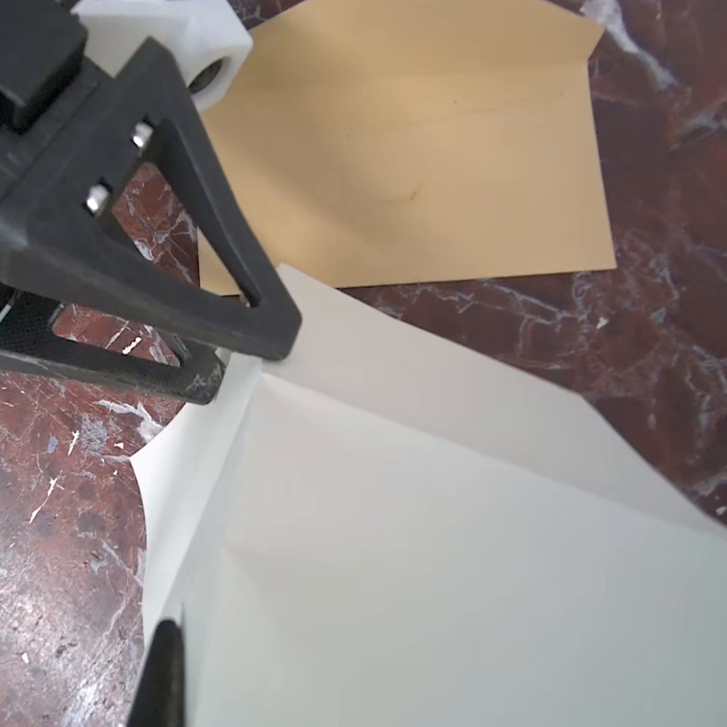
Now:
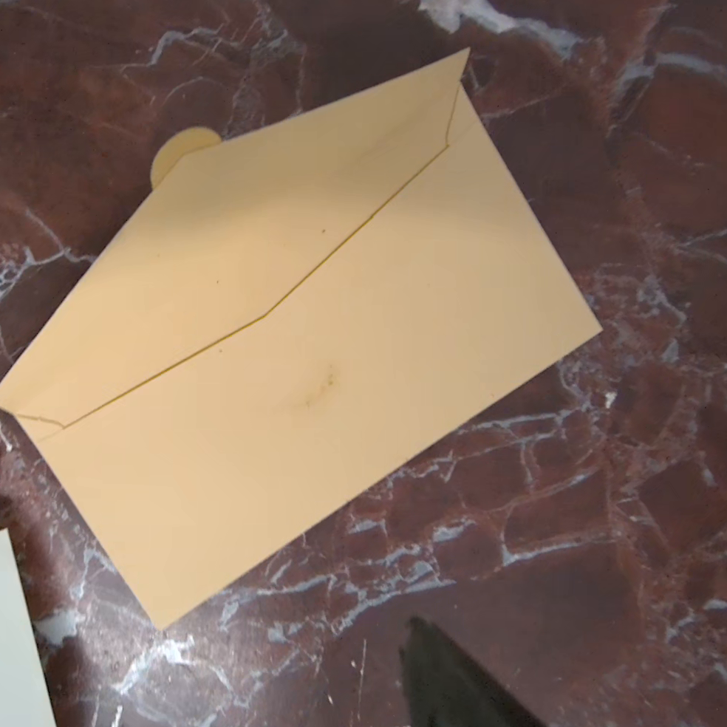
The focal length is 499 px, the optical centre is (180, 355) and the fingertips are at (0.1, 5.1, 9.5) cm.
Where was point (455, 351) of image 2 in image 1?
[508, 226]
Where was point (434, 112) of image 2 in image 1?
[562, 68]
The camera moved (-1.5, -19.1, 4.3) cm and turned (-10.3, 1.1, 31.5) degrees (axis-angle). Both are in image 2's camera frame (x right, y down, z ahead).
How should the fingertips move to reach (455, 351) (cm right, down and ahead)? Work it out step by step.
Same point in image 1: (508, 226)
Lens distortion: small
Without the rotation = (508, 226) rotated by (10.3, -1.1, -31.5) degrees = (376, -38)
Parallax in y = -38 − 351 = -389 px
Pixels from centre = -38 − 355 = -393 px
Depth = (focal length × move down − pixels from centre × move ahead) / parallax = (499 × (-19.1) − (-393) × 4.3) / (-389) = (-9530.9 − (-1689.9)) / (-389) = -7841 / (-389) = 20.2 cm
Right of the camera = (x − centre x) × depth / focal length = (455 − 180) × 20.2 / 499 = 11.1 cm
Down from the camera = (y − centre y) × depth / focal length = (351 − 355) × 20.2 / 499 = -0.2 cm
Offset = (right, down, depth) − fingertips = (11.1, -0.2, 20.2) − (0.1, 5.1, 9.5) = (11.0, -5.3, 10.7) cm
Between the fingers? no
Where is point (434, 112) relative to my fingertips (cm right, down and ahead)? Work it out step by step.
Same point in image 1: (562, 68)
Lens distortion: small
Without the rotation = (562, 68) rotated by (10.3, -1.1, -31.5) degrees = (347, -251)
Parallax in y = -251 − 112 = -363 px
Pixels from centre = -251 − 355 = -606 px
Depth = (focal length × move down − pixels from centre × move ahead) / parallax = (499 × (-19.1) − (-606) × 4.3) / (-363) = (-9530.9 − (-2605.8)) / (-363) = -6925.1 / (-363) = 19.1 cm
Right of the camera ≈ 9.7 cm
Down from the camera ≈ -8.7 cm
Offset = (right, down, depth) − fingertips = (9.7, -8.7, 19.1) − (0.1, 5.1, 9.5) = (9.6, -13.8, 9.6) cm
Between the fingers? no
